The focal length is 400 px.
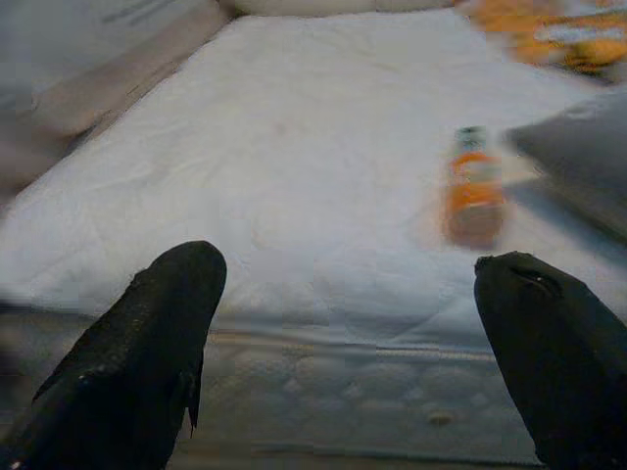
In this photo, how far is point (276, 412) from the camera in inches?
18.98

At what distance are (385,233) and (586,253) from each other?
0.635 feet

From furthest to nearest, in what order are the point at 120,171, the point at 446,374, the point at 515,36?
the point at 515,36
the point at 120,171
the point at 446,374

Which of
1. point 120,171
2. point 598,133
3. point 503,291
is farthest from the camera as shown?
point 120,171

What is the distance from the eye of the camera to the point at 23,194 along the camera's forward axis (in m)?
0.506

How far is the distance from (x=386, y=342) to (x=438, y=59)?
2.286 feet

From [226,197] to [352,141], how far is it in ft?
0.671

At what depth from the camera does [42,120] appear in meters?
0.559

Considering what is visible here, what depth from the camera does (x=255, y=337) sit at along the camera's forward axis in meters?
0.415

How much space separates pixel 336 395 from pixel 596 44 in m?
0.761

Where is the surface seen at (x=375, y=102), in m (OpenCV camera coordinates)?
(0.098, -0.230, 0.685)

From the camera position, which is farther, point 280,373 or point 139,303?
point 280,373

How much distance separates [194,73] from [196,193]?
0.459 m

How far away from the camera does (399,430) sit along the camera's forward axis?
48.3 cm

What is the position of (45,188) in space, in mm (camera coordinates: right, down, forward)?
(-347, -62, 507)

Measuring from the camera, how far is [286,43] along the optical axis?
3.186ft

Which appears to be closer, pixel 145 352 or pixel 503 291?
pixel 145 352

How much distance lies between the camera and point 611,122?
349 millimetres

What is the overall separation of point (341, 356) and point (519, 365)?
34.8cm

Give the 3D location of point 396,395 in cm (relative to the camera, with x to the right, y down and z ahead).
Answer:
(8.5, 17.2, 43.8)

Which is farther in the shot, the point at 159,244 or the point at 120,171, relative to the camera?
the point at 120,171

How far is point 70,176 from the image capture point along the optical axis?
522mm

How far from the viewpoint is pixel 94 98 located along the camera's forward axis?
0.661 m
